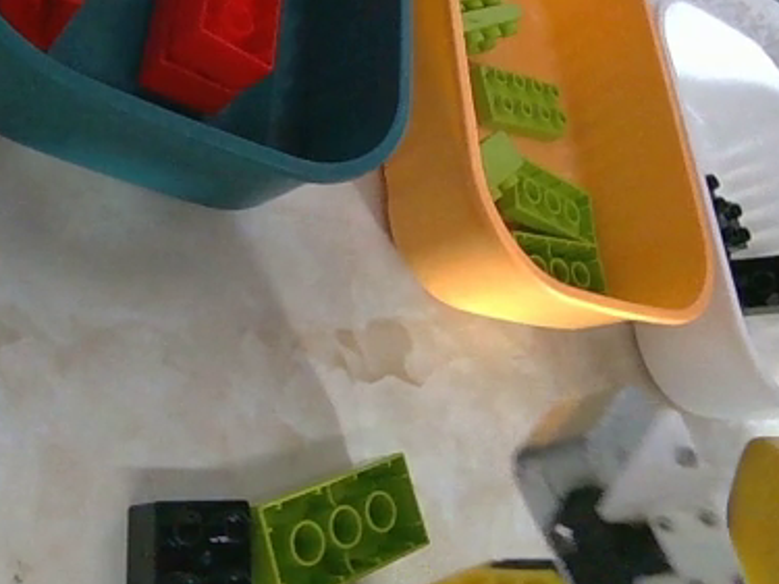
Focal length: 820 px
Should the end effector go left or right so it's aligned with the teal tray at (79, 117)? Answer in a sentence.
Answer:
In this image, the teal tray at (79, 117) sits on the gripper's left.
fingertips to the orange-yellow tray at (497, 267) under 11 inches? True or false?
Answer:
true
How far is the white tray at (746, 358) beyond where the jaws currently end, along the gripper axis? Answer in inches. Answer in a sentence.
Answer:
Projected onto the approach axis, the distance from the fingertips to the white tray at (746, 358) comes to 9.2 inches.
Tell me the distance between the camera and the teal tray at (79, 117). Answer in inches. Answer in a sentence.
Answer:
The teal tray at (79, 117) is at a depth of 9.2 inches.
Which side of the fingers is the white tray at (746, 358) on, and how far over? Answer in inches. Answer in a sentence.
Answer:
For the fingers to line up with the white tray at (746, 358), the hand should shift 7.7 inches to the right.
